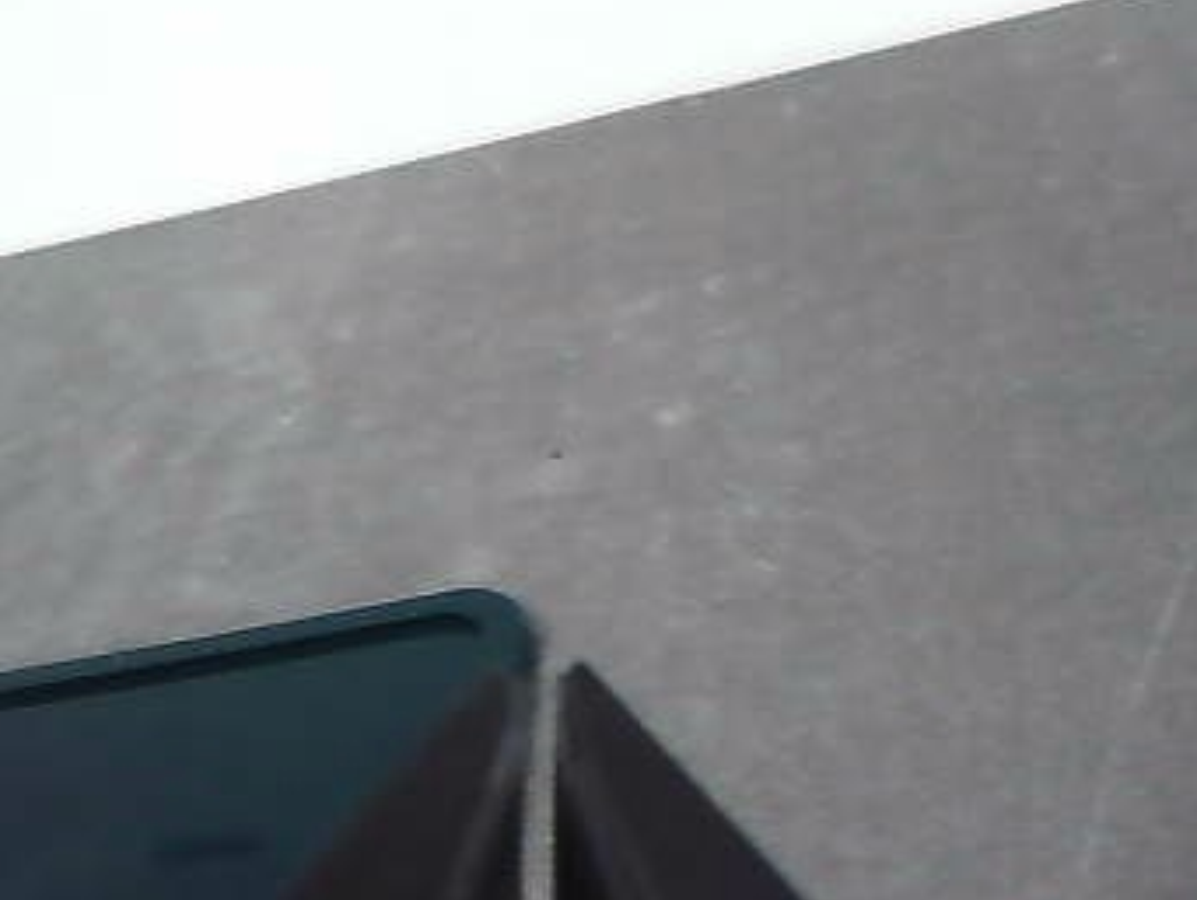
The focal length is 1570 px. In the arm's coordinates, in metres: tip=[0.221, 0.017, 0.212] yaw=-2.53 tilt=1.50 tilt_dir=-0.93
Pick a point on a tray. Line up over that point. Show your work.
Tray: at (47, 887)
Spot straight below the gripper: below the picture
Offset right in the picture ≈ -0.187 m
Offset up in the picture ≈ 0.208 m
Picture right, in the arm's axes = (cos(yaw), sin(yaw)) = (cos(-2.53), sin(-2.53)) = (-0.819, -0.574)
Picture up, in the arm's axes = (-sin(yaw), cos(yaw)) = (0.574, -0.819)
Move = offset right × picture right + offset up × picture up = -0.187 × (-0.819, -0.574) + 0.208 × (0.574, -0.819) = (0.273, -0.063) m
Target = tip + move = (0.221, 0.017) + (0.273, -0.063) = (0.494, -0.046) m
Distance to move = √(0.273² + (-0.063)²) = 0.280 m
Lined up before the move (within 0.02 m)? 0.280 ≥ 0.02, so no
